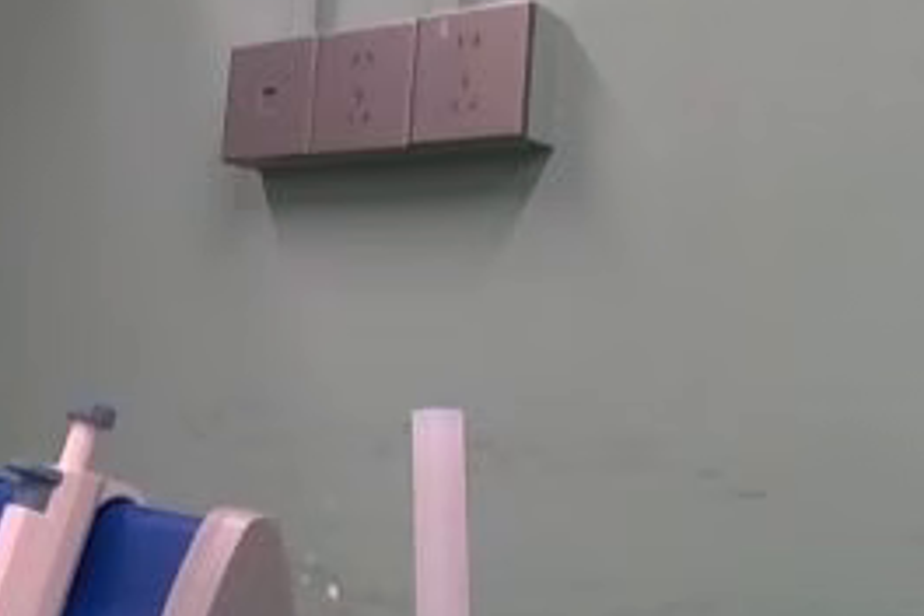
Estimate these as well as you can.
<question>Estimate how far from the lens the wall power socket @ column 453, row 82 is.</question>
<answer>Looks like 34.4 in.</answer>
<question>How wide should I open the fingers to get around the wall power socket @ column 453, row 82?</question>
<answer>Approximately 3.5 in.</answer>
